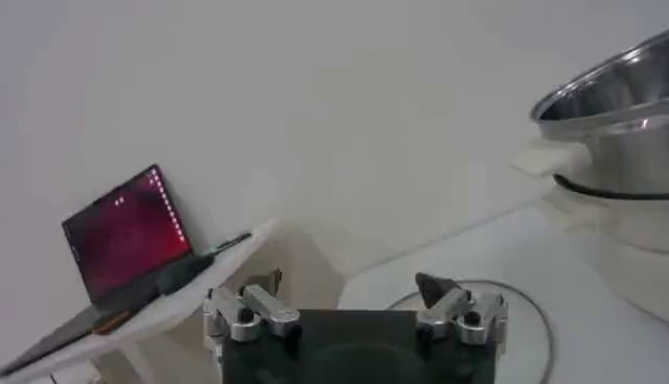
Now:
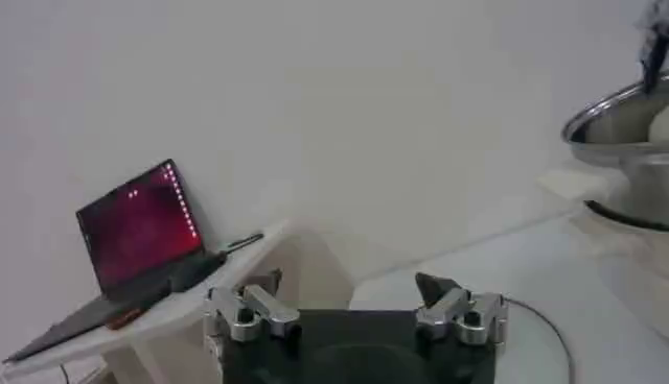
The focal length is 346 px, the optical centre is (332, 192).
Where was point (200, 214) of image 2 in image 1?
[187, 217]
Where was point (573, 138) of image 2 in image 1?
[542, 117]
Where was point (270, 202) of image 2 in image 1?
[256, 202]
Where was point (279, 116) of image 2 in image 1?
[261, 115]
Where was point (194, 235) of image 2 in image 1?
[182, 238]
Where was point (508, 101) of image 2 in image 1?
[484, 89]
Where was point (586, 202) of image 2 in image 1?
[555, 177]
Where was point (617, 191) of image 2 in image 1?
[581, 164]
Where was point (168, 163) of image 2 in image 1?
[153, 168]
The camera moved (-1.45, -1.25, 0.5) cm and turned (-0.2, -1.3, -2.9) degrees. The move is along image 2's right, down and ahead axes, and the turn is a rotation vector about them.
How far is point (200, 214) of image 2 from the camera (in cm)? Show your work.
Match in image 1: (187, 217)
Lens distortion: small
Corrected for the turn = (187, 217) rotated by (0.2, 1.3, 2.9) degrees = (195, 208)
Shift in y = 208 − 214 = -6 px, too small to triangulate
Depth by eye ≈ 87.7 cm
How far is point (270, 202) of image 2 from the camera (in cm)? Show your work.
Match in image 1: (256, 202)
Lens distortion: small
Corrected for the turn = (256, 202) rotated by (0.2, 1.3, 2.9) degrees = (264, 197)
Shift in x = 264 − 270 = -6 px, too small to triangulate
Depth by eye ≈ 81.2 cm
